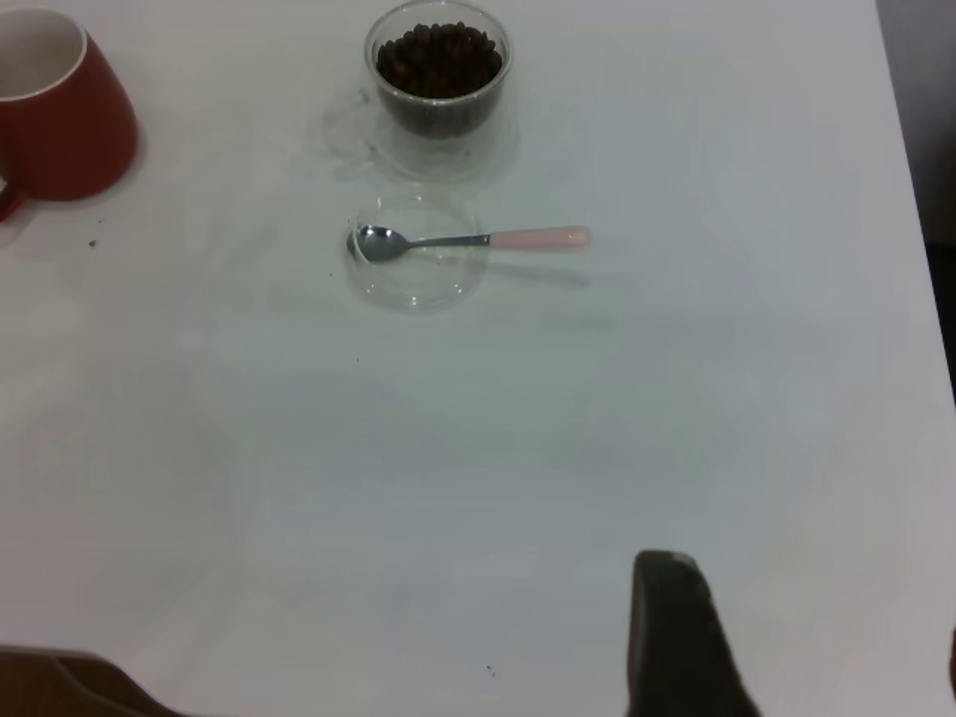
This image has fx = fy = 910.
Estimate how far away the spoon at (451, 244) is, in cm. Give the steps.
Physical span ≈ 14.9 cm
Edges: (347, 244), (587, 244)
Span in pixels = 587 − 347 = 240 px
Depth = focal length × physical span ÷ span in pixels = 910 × 14.9 ÷ 240 = 56.5 cm
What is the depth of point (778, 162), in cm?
59.8
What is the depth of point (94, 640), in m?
0.450
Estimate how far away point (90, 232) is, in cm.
56.8
